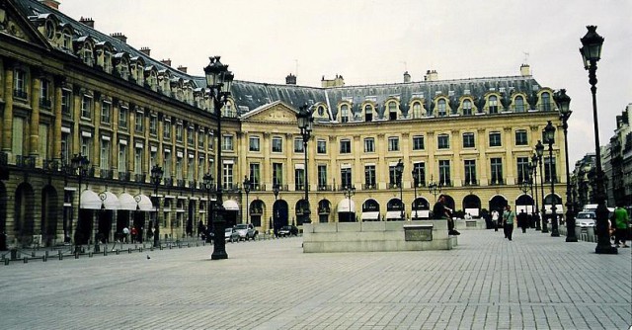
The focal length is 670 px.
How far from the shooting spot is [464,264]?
58.4 ft

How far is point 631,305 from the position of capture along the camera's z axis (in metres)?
9.78

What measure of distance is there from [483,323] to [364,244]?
16389 millimetres

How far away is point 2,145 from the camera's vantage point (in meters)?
40.4

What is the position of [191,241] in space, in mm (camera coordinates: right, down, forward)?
(-10254, 6282, 55000)

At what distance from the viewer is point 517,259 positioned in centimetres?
1944

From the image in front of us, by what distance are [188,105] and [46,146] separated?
972 inches

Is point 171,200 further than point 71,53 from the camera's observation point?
Yes

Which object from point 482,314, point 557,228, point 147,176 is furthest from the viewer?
point 147,176

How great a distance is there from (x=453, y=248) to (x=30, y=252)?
23933 mm

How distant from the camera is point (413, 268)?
663 inches

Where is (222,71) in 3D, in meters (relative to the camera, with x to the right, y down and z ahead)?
(-3.51, -3.51, 25.22)

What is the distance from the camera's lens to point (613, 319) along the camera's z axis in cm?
864

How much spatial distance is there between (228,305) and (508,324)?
460 centimetres

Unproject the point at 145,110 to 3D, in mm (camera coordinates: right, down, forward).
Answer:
(-15444, -4969, 60750)

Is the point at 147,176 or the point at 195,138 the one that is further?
the point at 195,138

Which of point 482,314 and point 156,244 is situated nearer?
point 482,314

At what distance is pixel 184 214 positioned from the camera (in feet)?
223

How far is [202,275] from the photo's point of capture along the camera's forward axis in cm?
1702

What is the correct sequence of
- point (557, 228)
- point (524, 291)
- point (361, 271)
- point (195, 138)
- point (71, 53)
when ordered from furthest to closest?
point (195, 138) > point (71, 53) > point (557, 228) > point (361, 271) > point (524, 291)

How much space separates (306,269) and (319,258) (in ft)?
14.7

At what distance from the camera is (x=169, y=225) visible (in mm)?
64250

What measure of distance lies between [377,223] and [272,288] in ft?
40.5
